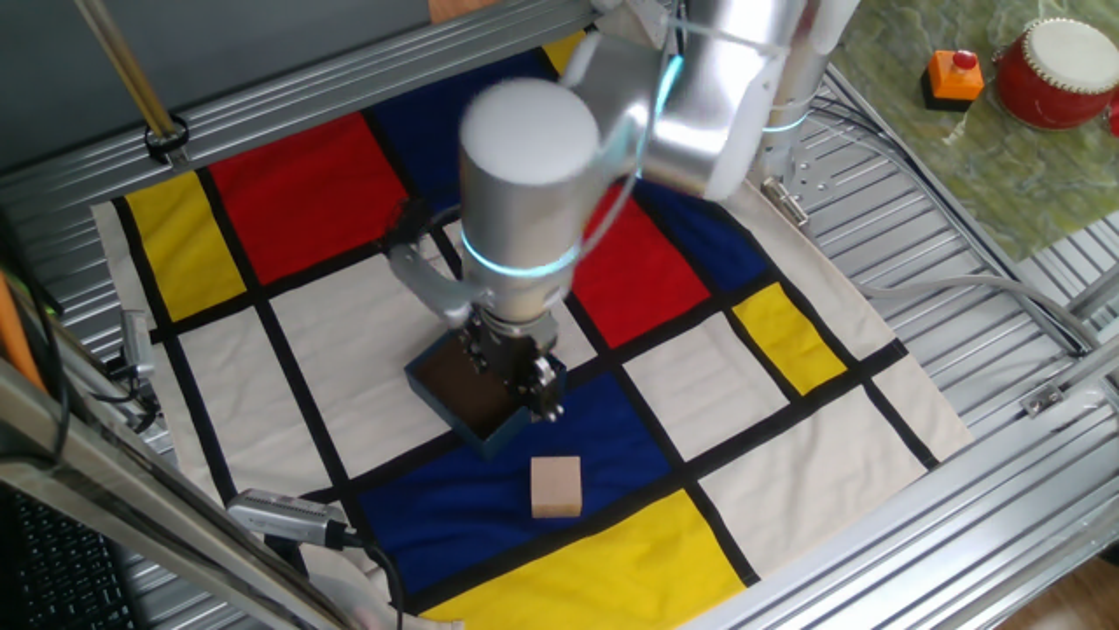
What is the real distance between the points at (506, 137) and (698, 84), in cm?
18.0
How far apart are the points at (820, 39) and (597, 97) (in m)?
0.524
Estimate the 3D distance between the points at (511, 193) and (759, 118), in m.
0.206
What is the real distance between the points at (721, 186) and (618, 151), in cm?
9.4
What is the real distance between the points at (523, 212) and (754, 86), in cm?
20.2
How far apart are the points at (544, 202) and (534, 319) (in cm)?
15.9
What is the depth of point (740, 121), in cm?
60.7
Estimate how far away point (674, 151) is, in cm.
62.2
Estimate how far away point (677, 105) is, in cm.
61.2
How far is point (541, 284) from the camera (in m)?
0.646
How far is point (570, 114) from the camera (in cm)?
51.7
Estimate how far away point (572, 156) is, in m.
0.522
